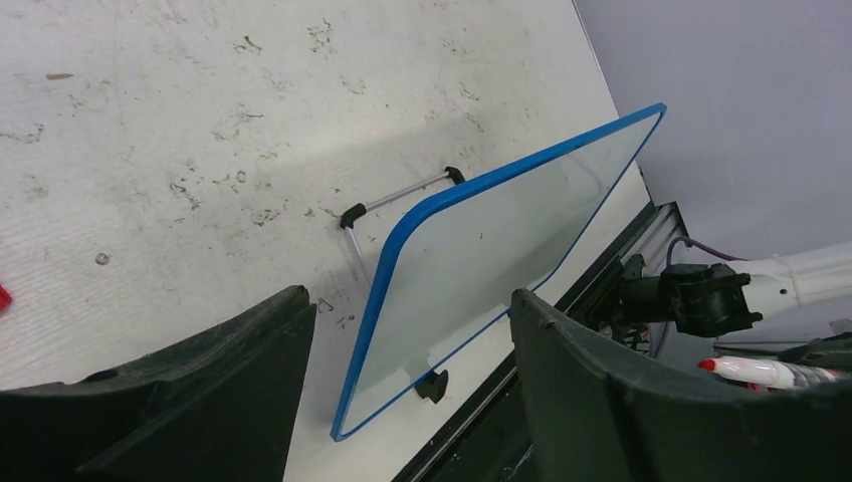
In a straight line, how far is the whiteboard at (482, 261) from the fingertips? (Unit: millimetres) approximately 119 mm
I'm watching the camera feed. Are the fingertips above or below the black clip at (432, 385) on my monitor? above
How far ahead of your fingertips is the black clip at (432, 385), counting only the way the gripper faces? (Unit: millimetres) approximately 53 mm
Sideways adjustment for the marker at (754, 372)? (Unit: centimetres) right: 12.5 cm
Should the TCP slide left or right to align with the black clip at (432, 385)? right
